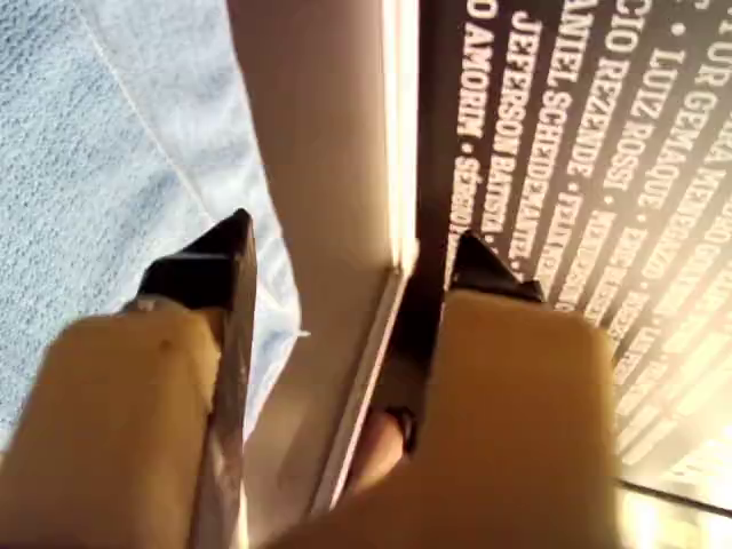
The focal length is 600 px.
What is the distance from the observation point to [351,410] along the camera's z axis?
2.401 ft
